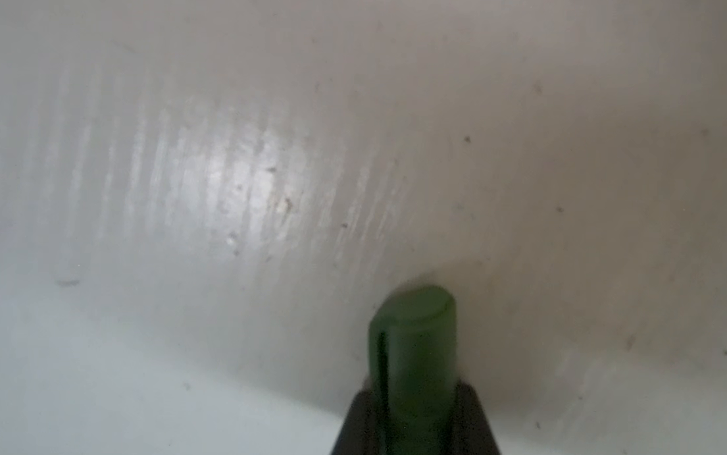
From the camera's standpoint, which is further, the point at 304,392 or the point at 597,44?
the point at 304,392

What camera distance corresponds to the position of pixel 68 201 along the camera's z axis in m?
0.087

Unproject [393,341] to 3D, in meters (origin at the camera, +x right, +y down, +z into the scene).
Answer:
(0.006, 0.019, 0.084)

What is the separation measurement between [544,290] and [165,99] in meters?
0.076

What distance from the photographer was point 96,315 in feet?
0.322

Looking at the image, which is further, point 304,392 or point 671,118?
point 304,392

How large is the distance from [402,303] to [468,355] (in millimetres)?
21

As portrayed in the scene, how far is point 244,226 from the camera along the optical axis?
0.086 m

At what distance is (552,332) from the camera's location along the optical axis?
0.295ft

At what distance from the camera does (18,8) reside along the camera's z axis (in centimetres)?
7.2

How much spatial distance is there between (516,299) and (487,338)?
1.0 centimetres

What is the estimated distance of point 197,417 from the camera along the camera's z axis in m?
0.108

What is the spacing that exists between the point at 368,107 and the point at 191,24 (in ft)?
0.100

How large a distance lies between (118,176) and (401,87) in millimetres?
53

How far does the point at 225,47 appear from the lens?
0.071 meters

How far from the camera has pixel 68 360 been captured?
104 millimetres

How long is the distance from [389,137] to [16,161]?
0.216 feet

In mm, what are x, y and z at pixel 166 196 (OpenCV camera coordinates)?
(-35, -6, 84)

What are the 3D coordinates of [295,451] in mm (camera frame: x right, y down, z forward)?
(-15, 47, 111)

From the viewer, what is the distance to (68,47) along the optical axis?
73 mm
